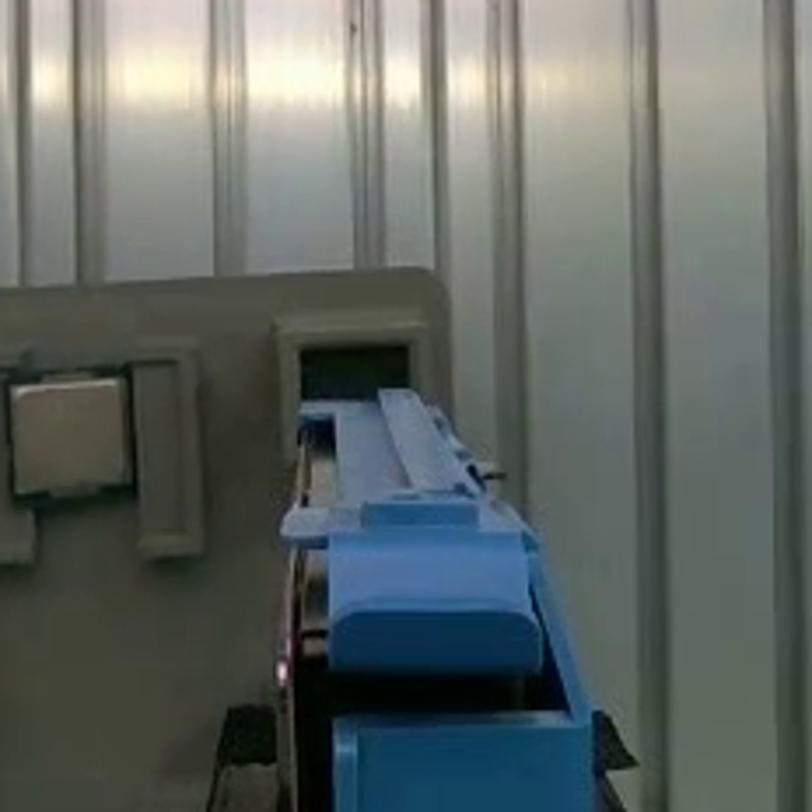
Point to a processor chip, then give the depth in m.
71,435, 0.382 m

